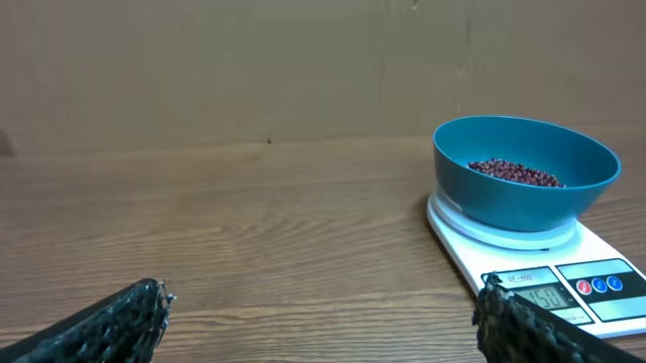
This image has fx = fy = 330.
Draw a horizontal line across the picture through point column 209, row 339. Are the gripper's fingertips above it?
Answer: Yes.
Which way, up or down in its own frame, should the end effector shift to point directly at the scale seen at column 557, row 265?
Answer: To aim directly at the scale seen at column 557, row 265, the end effector must shift, in its own frame, down.
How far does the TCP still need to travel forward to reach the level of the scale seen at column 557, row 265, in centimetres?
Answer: 16.3 cm or so.
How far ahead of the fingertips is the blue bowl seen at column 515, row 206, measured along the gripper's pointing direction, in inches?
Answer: Approx. 7.0 in.
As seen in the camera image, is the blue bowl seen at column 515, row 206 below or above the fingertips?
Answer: The blue bowl seen at column 515, row 206 appears above the fingertips in the camera image.
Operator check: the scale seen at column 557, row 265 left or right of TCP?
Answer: Should be right.
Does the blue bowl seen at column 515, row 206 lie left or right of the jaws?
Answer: Hmm, right.
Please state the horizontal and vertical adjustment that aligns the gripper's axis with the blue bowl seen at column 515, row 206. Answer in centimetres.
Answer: Shift 16.7 cm to the right and 7.2 cm down.
